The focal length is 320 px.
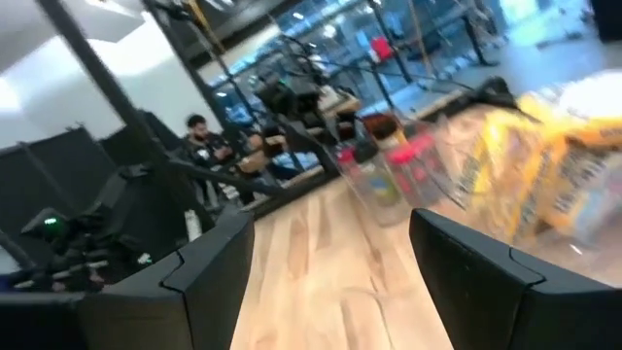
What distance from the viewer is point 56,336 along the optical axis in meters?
0.04

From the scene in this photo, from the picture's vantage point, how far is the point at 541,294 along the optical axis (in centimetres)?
6.0

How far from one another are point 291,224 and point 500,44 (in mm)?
5043

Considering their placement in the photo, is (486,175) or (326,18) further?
(326,18)

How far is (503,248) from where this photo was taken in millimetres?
78

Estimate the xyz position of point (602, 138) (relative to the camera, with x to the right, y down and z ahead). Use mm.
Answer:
(243, -28, 261)

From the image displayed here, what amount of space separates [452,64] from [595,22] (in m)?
1.58

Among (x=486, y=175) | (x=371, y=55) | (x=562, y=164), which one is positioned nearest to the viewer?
(x=562, y=164)

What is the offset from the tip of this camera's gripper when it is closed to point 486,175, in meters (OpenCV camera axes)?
(0.169, -0.016, 0.211)

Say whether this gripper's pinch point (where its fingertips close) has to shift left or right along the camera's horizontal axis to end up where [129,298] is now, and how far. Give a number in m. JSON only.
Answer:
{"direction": "left", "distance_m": 0.037}

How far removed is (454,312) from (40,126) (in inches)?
180.65

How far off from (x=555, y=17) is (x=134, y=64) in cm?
523.1

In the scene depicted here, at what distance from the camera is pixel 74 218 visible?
826mm

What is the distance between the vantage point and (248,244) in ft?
0.33

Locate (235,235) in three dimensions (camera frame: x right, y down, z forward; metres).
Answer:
(-0.020, 0.017, 0.088)

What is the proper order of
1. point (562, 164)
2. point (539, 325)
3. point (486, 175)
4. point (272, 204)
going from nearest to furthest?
point (539, 325) < point (562, 164) < point (486, 175) < point (272, 204)

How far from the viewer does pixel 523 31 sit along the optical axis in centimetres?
422.4

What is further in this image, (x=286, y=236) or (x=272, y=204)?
(x=272, y=204)

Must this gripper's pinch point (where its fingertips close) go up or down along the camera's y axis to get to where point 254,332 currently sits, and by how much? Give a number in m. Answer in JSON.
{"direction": "down", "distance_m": 0.192}

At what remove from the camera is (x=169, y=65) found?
3.83 meters

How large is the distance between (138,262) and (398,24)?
4.45 metres

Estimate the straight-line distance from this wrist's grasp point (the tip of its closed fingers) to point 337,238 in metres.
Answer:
0.42

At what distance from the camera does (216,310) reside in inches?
3.01

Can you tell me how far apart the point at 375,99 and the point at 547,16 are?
2.40 meters

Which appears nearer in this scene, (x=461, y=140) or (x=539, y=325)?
(x=539, y=325)

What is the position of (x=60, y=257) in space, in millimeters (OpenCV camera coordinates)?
(-627, 213, 791)

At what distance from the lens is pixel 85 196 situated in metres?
2.79
